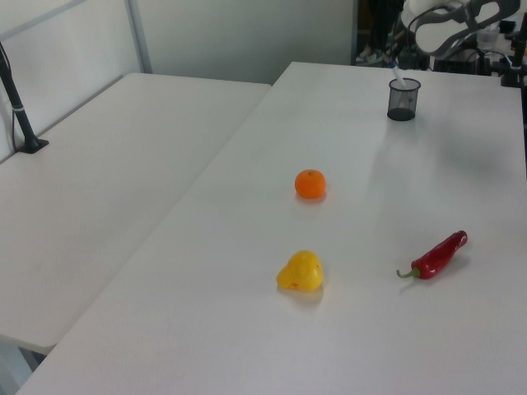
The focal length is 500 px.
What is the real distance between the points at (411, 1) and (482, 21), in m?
0.252
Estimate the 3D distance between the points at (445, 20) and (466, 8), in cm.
5.3
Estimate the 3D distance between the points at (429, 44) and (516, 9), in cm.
19.8
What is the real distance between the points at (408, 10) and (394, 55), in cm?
16.9
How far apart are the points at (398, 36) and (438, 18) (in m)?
0.227
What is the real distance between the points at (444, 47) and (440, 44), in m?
0.012
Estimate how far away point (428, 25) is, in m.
1.126
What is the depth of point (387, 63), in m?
1.453
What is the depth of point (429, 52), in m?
1.161
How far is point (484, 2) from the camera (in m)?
1.014
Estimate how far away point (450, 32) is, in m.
1.099
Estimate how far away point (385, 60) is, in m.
1.442
